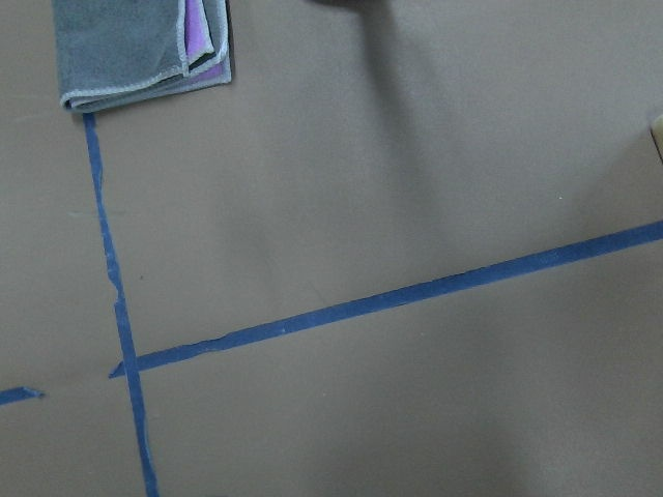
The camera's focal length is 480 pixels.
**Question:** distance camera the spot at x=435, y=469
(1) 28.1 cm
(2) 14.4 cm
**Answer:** 1

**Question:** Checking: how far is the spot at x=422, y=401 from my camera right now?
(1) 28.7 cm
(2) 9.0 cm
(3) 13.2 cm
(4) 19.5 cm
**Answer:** 1

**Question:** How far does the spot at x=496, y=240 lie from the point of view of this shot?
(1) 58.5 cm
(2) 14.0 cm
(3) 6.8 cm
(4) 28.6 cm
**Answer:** 4

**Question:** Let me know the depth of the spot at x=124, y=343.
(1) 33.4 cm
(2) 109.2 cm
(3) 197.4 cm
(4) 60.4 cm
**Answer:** 1

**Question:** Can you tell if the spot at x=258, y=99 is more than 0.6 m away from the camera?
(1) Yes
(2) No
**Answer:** 2

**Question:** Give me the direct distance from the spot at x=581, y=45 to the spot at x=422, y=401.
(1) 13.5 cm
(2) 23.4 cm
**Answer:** 2

